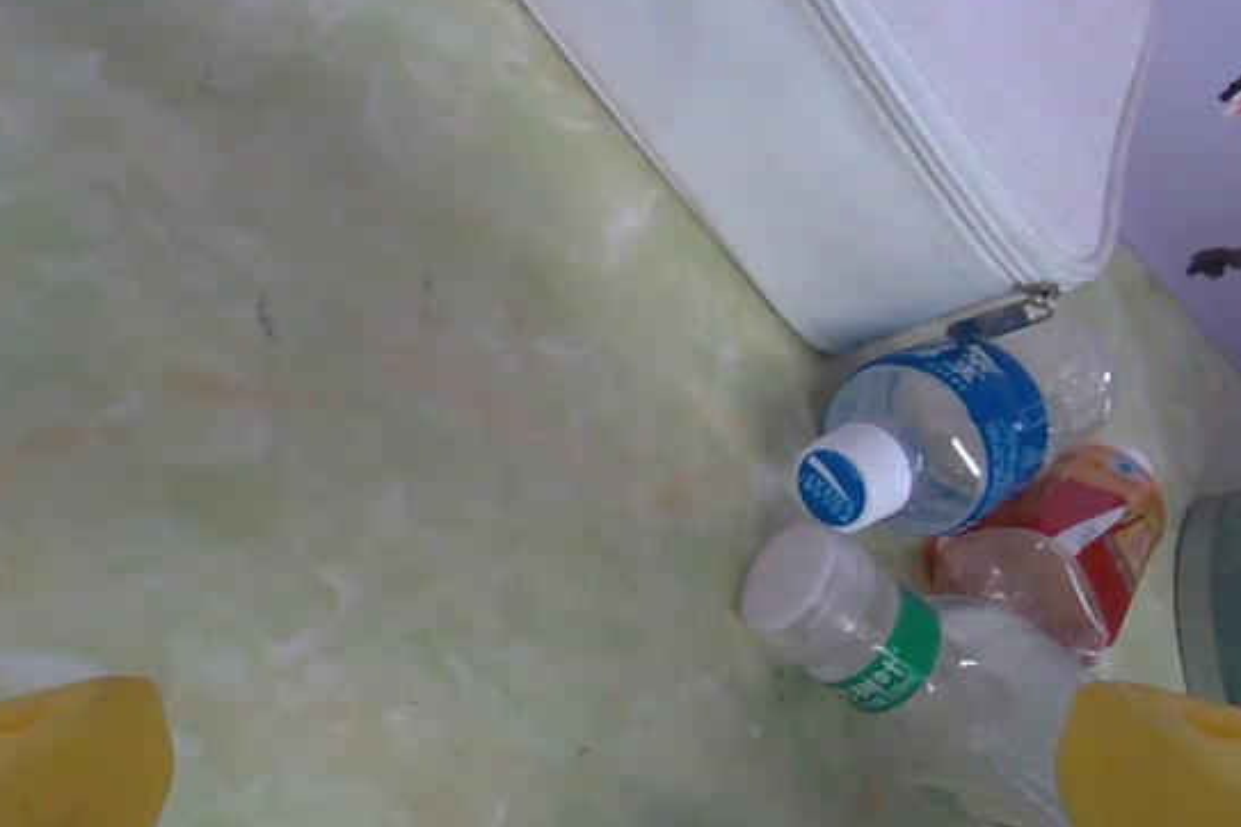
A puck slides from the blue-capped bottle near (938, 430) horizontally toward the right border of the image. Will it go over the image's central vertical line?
No
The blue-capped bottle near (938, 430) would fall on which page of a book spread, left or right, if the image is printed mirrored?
Left
